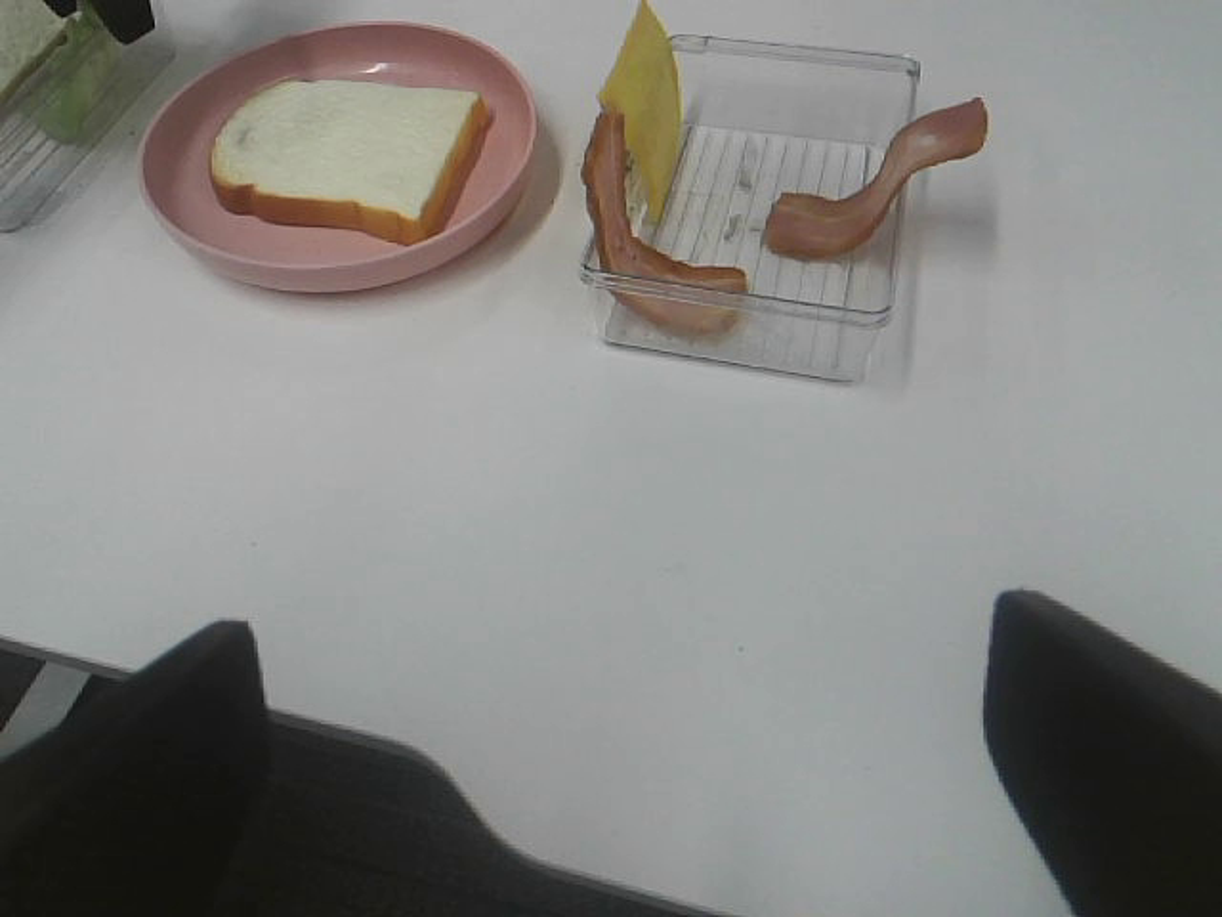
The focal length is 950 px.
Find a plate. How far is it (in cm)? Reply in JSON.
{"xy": [302, 258], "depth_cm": 47.2}
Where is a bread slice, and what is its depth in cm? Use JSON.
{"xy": [350, 153], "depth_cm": 48.7}
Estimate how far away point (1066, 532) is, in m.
0.371
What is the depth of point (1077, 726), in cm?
10.0
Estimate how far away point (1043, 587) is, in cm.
35.7
